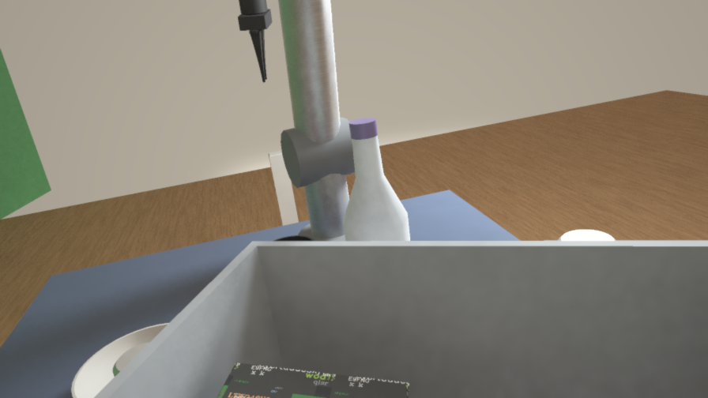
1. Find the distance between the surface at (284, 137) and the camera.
about 890 mm
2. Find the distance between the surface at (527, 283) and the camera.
about 422 mm
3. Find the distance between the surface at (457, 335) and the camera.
about 458 mm
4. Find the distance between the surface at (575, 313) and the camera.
about 420 mm
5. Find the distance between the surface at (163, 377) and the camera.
about 350 mm
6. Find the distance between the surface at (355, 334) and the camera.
about 489 mm
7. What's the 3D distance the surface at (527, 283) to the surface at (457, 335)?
about 81 mm
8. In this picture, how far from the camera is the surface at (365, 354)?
about 494 mm
